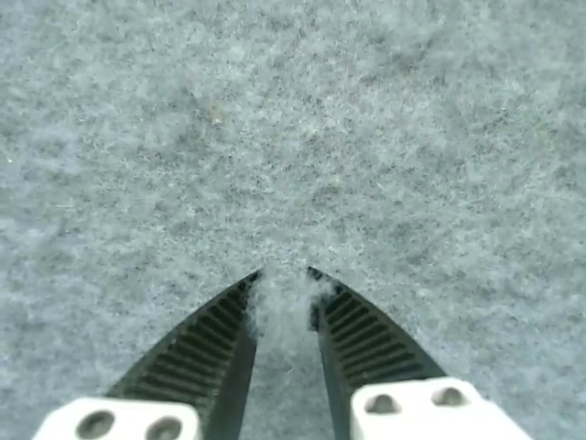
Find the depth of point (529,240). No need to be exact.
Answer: 5 in
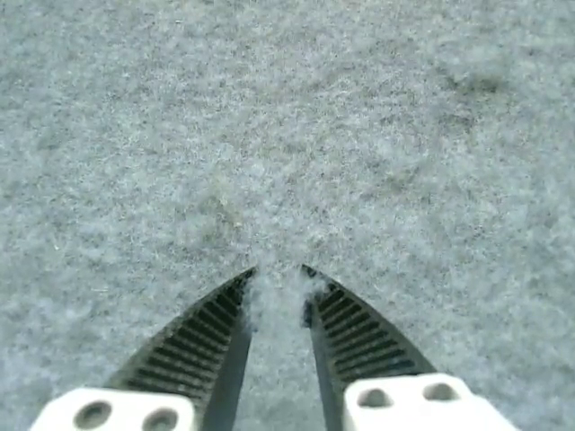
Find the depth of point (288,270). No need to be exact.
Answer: 6 in
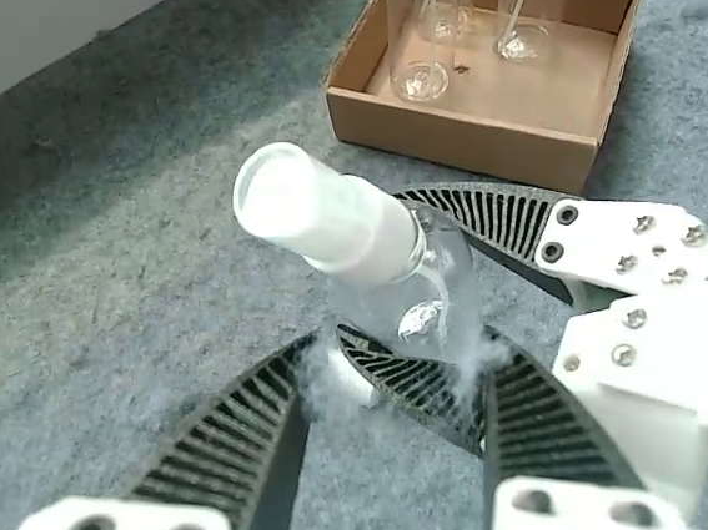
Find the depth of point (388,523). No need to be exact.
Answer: 10 in
